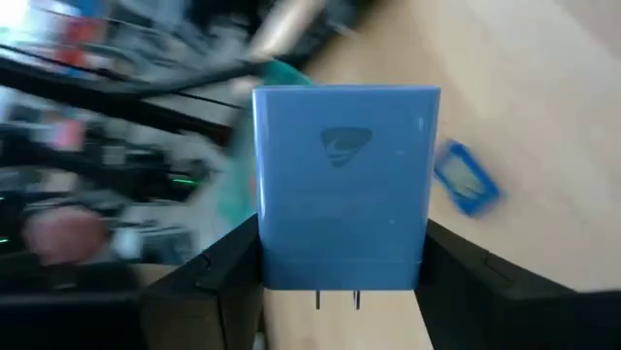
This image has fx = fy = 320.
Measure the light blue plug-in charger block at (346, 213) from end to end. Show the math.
Physical size ~ 5.4 cm
Endpoints: (346, 86), (346, 289)
Size in the image = 289 - 86 = 203 px
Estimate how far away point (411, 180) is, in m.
0.08
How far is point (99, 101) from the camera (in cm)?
47.9
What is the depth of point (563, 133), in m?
0.24
